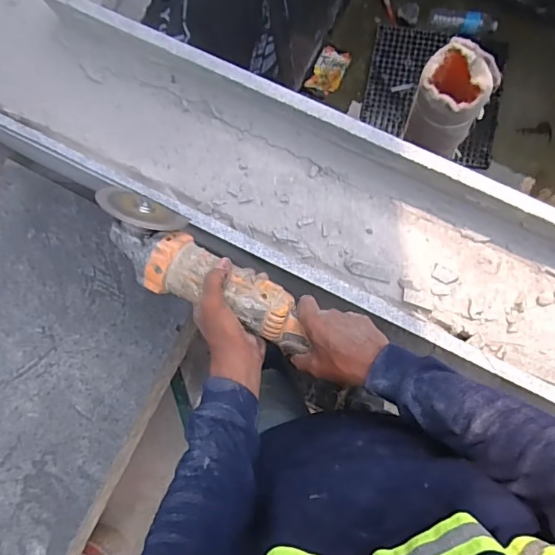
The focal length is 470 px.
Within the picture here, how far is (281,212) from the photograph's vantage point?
652mm

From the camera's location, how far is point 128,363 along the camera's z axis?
3.047 ft

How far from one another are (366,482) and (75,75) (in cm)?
67.4

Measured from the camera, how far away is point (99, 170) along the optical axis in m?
0.618

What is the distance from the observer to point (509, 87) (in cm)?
165.3

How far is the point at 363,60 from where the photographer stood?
174.7 cm

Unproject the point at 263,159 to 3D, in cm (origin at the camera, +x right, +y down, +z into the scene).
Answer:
(-1.9, -16.4, 65.9)

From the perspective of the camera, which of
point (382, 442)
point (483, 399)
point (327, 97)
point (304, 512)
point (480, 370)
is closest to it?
point (304, 512)

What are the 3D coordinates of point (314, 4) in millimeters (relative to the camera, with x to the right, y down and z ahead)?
(121, -882, 1530)

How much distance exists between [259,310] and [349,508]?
0.237m

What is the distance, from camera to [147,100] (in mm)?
694

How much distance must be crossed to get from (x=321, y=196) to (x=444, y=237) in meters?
0.175

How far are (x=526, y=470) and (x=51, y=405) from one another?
86.3cm

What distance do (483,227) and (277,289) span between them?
0.952 feet

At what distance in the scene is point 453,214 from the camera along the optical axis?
61.8cm

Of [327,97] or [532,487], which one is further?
[327,97]

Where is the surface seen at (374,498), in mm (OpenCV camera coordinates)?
(82, 186, 389)

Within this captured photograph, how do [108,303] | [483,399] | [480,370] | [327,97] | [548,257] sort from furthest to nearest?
[327,97], [108,303], [548,257], [480,370], [483,399]

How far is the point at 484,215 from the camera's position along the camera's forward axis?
0.604m

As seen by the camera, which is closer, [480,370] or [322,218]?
[480,370]

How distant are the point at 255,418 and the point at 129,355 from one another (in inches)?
19.80

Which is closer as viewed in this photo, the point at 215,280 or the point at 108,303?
the point at 215,280

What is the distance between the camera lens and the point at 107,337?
3.080 feet
